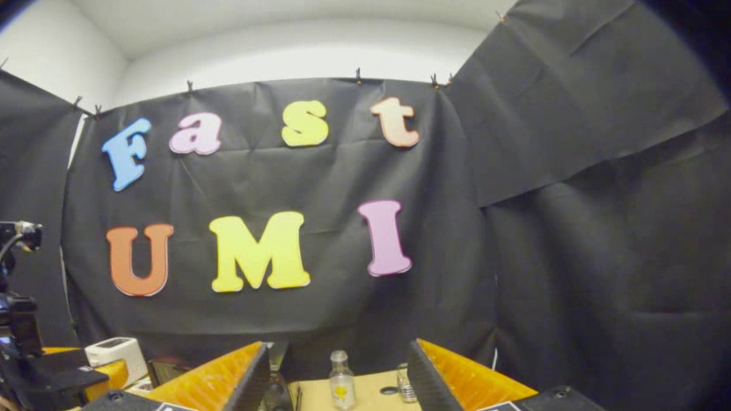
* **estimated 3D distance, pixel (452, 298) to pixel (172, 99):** 161.1 cm
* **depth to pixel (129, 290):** 74.4 cm
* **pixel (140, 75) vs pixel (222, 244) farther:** pixel (140, 75)
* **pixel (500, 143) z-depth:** 98.2 cm
